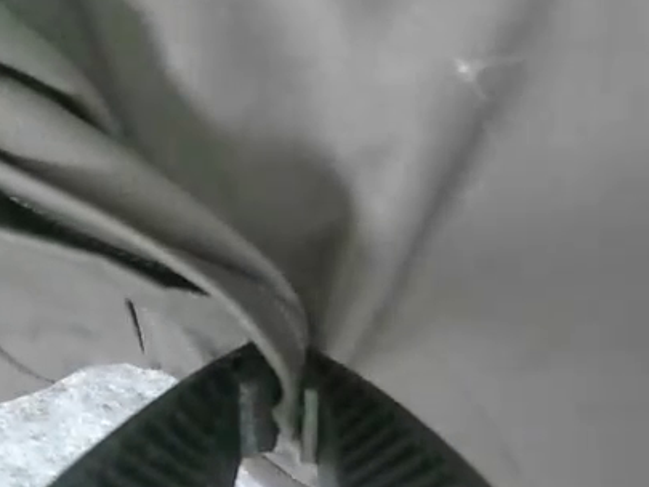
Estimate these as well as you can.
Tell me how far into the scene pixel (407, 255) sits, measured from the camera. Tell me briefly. Maybe 14.2 cm.
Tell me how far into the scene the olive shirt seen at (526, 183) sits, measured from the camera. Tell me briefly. Maybe 13.4 cm.
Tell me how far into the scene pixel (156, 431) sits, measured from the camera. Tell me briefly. Maybe 10.4 cm.
